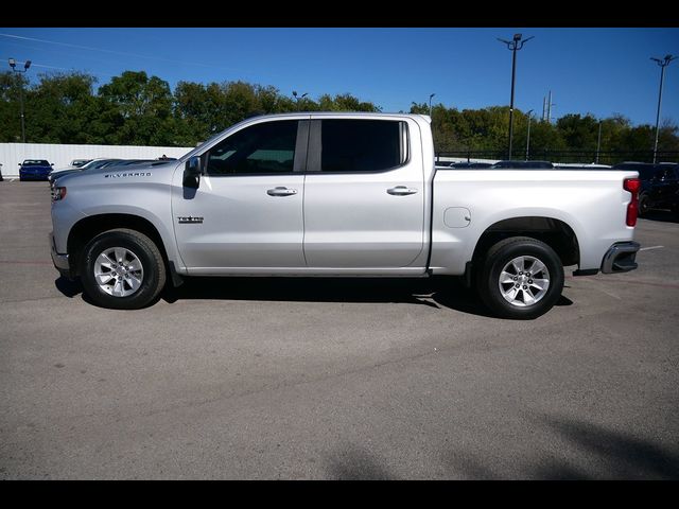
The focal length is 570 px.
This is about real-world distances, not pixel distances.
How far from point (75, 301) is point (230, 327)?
2186 mm

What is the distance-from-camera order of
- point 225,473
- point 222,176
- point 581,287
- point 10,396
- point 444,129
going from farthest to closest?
point 444,129 → point 581,287 → point 222,176 → point 10,396 → point 225,473

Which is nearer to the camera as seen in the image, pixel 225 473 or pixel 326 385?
pixel 225 473

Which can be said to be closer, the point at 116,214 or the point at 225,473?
the point at 225,473

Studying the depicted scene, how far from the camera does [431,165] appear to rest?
231 inches

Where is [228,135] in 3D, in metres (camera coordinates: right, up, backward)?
(-1.17, 1.25, -5.96)

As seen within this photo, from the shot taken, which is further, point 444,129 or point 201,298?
point 444,129

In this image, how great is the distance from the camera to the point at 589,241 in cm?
582

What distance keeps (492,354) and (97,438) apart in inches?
124

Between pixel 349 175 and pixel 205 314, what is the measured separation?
2122 mm

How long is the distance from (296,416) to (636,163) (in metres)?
19.3

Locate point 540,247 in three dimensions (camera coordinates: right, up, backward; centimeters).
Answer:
(206, 7, -582)

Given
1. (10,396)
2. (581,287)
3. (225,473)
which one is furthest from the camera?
(581,287)

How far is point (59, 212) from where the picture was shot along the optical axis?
607cm

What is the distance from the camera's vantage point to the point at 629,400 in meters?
4.00

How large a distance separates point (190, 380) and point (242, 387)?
1.43ft

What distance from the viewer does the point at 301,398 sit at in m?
3.98

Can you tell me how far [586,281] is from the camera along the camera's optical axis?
8039 mm

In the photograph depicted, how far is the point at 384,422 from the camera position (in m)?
3.61

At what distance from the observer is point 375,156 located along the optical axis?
5.92 m

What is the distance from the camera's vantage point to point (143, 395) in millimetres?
4008

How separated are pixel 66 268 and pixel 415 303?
3.88 m

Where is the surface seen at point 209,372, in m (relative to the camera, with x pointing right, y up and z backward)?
(-1.02, -0.92, -4.43)
